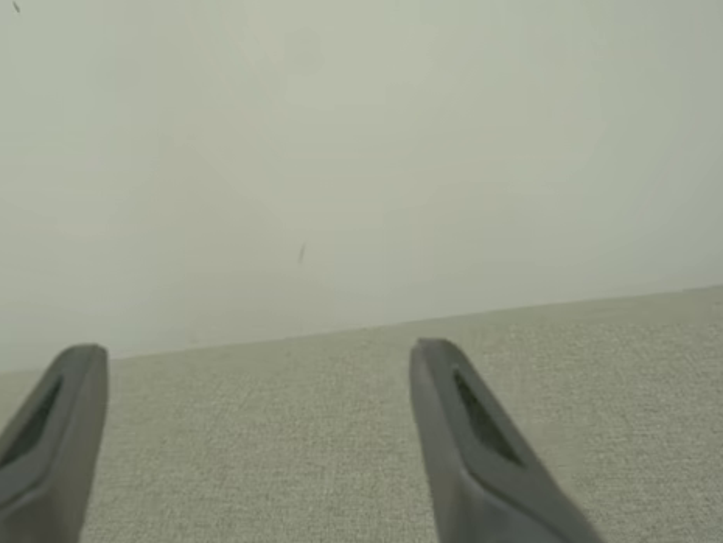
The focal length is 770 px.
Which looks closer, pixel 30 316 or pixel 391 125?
pixel 391 125

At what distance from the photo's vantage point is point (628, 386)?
1.213ft

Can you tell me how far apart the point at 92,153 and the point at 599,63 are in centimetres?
41.2

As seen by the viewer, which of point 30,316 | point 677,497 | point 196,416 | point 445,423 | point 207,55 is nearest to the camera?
point 445,423

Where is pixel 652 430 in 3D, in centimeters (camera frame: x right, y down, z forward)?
(12.2, 6.8, 33.7)

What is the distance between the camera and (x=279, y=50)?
596 mm

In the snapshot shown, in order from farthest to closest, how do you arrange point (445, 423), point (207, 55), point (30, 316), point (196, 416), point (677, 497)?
point (30, 316) > point (207, 55) > point (196, 416) > point (677, 497) > point (445, 423)

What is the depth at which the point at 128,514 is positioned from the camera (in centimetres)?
32.8

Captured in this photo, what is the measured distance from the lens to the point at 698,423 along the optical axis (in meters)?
0.335

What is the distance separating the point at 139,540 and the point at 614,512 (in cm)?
18.9

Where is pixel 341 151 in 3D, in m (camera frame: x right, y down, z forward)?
(-0.018, -0.097, 0.623)

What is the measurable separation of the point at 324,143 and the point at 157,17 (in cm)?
16.5

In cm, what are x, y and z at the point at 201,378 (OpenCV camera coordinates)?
(-9.7, 6.4, 44.9)

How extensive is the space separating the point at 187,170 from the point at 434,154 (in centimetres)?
20.5

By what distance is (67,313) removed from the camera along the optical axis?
2.277 ft

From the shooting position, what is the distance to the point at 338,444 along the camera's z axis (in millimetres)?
356

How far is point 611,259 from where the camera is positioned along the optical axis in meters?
0.642

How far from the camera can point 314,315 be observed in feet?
2.222

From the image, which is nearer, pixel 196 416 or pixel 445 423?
pixel 445 423

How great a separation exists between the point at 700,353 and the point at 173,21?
442mm

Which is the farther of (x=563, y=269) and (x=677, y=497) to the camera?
(x=563, y=269)

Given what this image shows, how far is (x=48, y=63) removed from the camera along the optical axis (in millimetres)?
609

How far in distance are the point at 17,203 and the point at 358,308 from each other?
31.9cm
